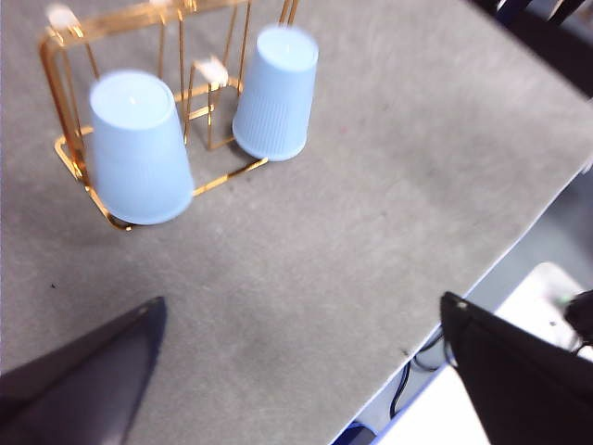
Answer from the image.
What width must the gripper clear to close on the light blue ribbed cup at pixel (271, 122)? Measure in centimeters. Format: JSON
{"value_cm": 6.8}
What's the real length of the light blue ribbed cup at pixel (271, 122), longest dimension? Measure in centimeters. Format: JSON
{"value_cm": 13.0}
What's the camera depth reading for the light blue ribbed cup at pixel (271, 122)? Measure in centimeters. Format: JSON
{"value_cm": 42.2}
